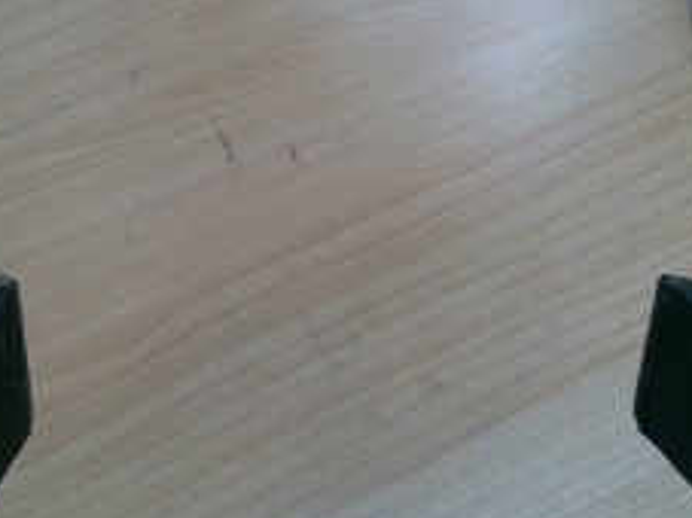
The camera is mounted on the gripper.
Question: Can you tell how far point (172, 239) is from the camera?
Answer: Approximately 8.4 in.

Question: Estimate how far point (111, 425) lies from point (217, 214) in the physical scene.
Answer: Approximately 3.1 in.

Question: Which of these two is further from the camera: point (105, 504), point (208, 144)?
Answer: Point (208, 144).

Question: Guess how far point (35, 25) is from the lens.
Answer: Approximately 12.7 in.

